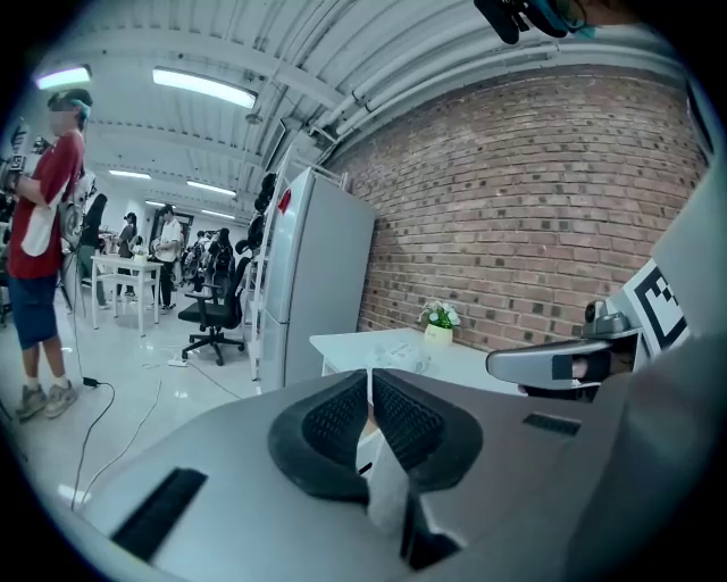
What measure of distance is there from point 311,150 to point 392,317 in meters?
2.228

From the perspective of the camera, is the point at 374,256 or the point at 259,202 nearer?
the point at 374,256

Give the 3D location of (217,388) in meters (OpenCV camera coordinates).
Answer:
(-1.117, 0.757, 0.951)

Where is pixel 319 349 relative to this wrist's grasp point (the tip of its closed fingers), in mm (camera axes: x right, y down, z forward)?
(-143, 129, 379)

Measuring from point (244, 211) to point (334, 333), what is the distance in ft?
12.204

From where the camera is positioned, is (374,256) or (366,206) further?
(374,256)

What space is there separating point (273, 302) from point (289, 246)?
34.9 centimetres

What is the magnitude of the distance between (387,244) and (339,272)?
387 mm

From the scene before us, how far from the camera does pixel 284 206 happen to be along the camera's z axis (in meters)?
0.944

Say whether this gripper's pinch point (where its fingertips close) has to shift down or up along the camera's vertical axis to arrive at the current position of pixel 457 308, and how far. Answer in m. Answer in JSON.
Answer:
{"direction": "down", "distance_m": 0.043}

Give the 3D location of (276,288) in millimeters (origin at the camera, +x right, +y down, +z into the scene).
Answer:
(-492, -3, 895)

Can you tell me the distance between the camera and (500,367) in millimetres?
121

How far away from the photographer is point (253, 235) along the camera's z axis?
1323mm

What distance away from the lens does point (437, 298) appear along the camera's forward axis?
846 millimetres

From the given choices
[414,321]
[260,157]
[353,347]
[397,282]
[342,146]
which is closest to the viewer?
[353,347]

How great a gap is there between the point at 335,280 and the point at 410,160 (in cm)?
99.9

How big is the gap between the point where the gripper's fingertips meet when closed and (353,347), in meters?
0.465

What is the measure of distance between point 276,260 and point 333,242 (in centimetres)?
36.0

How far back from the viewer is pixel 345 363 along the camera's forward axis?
1.409 ft

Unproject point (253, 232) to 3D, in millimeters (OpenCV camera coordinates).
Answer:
(-975, -496, 1316)

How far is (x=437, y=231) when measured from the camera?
0.872 metres

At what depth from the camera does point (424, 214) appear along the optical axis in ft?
3.093

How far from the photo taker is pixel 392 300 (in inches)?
41.96

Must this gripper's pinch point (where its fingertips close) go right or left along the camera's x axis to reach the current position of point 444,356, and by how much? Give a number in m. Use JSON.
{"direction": "right", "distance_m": 0.278}

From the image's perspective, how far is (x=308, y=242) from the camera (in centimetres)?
86.8

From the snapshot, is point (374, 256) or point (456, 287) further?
point (374, 256)

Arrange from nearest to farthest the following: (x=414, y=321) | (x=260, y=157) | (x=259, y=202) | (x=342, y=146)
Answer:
(x=414, y=321) < (x=259, y=202) < (x=342, y=146) < (x=260, y=157)
